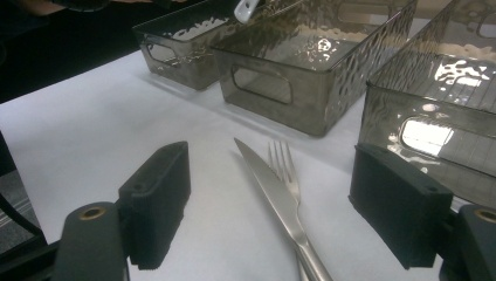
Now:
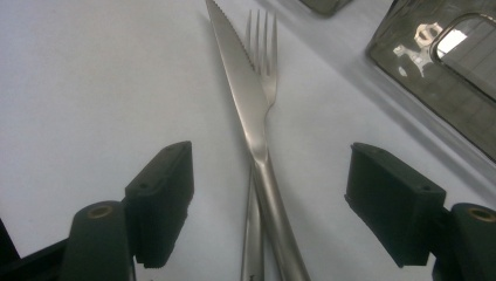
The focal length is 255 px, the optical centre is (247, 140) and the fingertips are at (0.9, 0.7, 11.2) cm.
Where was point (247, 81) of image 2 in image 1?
[277, 188]
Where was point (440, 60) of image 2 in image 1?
[409, 146]
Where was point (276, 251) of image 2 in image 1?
out of view
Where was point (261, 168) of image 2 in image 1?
[303, 248]
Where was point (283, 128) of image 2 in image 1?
[313, 218]
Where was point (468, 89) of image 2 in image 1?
[442, 162]
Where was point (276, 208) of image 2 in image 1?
out of view
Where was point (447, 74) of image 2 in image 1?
[420, 154]
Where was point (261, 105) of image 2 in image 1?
[292, 204]
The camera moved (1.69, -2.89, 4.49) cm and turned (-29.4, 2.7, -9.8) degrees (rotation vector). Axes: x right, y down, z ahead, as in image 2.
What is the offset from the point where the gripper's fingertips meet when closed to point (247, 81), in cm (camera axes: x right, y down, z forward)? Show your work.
In image 1: (277, 188)
Lens distortion: small
Without the rotation = (277, 188) rotated by (29.4, -2.7, 9.8) degrees = (268, 58)
Shift in y = 58 - 81 = -23 px
Pixels from centre = 58 - 140 = -82 px
Depth = (focal length * move down - pixels from centre * move ahead) / shift = (255 * (-2.89) - (-82) * 4.49) / (-23) = (-736.95 - (-368.18)) / (-23) = -368.77 / (-23) = 16.0 cm
Right of the camera = (x - centre x) * depth / focal length = (247 - 247) * 16.0 / 255 = 0.0 cm
Down from the camera = (y - centre y) * depth / focal length = (81 - 140) * 16.0 / 255 = -3.7 cm
Offset = (right, down, depth) - fingertips = (0.0, -3.7, 16.0) - (0.9, 0.7, 11.2) = (-0.9, -4.4, 4.8) cm
Between the fingers? no
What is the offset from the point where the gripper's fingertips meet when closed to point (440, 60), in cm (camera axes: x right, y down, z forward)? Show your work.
In image 1: (409, 146)
Lens distortion: small
Without the rotation = (409, 146) rotated by (29.4, -2.7, 9.8) degrees = (415, 38)
Shift in x = 415 - 440 = -25 px
Pixels from centre = 415 - 247 = 168 px
Depth = (focal length * move right - pixels from centre * move ahead) / shift = (255 * 1.69 - 168 * 4.49) / (-25) = (430.95 - 754.32) / (-25) = -323.37 / (-25) = 12.9 cm
Right of the camera = (x - centre x) * depth / focal length = (440 - 247) * 12.9 / 255 = 9.8 cm
Down from the camera = (y - centre y) * depth / focal length = (60 - 140) * 12.9 / 255 = -4.0 cm
Offset = (right, down, depth) - fingertips = (9.8, -4.0, 12.9) - (0.9, 0.7, 11.2) = (8.9, -4.7, 1.7) cm
Between the fingers? no
